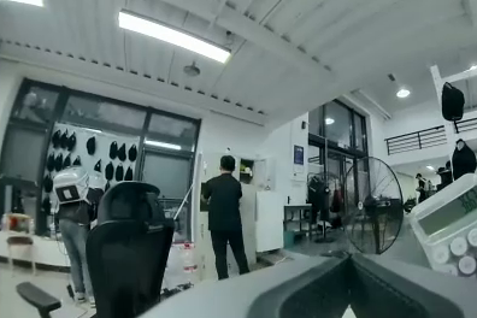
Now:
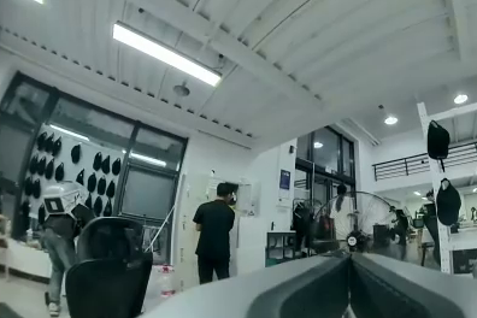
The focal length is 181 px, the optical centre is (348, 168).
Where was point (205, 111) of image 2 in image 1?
[216, 91]
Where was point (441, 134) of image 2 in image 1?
[455, 95]
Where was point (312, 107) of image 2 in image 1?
[323, 79]
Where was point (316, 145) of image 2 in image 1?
[327, 121]
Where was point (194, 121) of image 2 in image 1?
[206, 101]
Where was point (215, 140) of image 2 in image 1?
[227, 119]
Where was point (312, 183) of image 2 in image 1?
[325, 158]
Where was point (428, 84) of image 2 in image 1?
[440, 52]
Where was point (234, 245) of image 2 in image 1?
[251, 218]
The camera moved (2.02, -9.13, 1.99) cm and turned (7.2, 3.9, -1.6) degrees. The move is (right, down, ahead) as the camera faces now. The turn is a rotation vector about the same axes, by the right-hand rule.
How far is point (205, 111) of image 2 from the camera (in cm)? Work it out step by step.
In image 1: (216, 91)
Lens distortion: too large to triangulate
Depth by eye ≈ 245.1 cm
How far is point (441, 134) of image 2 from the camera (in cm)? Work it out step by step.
In image 1: (455, 95)
Lens distortion: too large to triangulate
Depth by eye ≈ 105.4 cm
